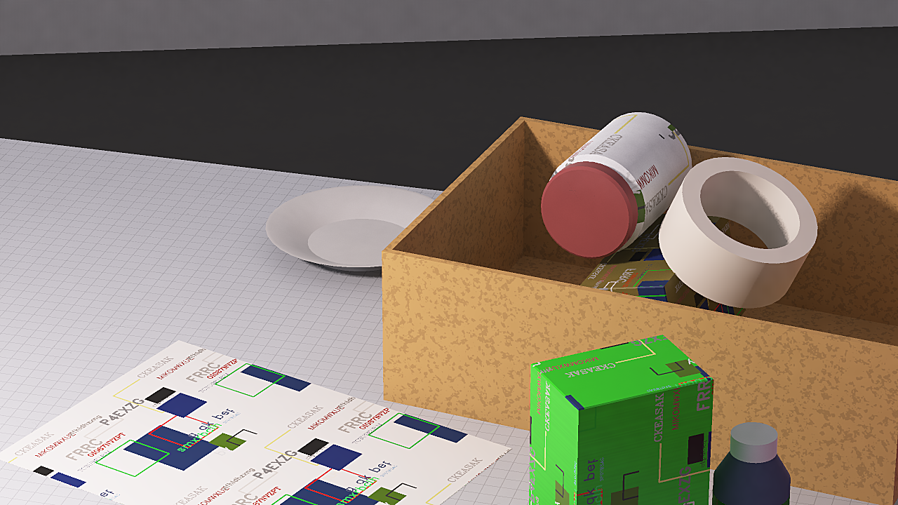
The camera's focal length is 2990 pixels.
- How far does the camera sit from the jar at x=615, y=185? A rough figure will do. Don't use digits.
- two hundred fourteen centimetres
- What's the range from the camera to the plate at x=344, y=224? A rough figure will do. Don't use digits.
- two hundred forty-two centimetres
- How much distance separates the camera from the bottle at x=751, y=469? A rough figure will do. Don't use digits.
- one hundred ninety centimetres
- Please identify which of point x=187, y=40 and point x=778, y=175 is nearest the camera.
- point x=778, y=175
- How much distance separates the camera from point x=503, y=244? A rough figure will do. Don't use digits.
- two hundred thirty-three centimetres
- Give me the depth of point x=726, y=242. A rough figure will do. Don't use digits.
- two hundred ten centimetres
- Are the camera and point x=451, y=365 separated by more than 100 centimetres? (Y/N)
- Y
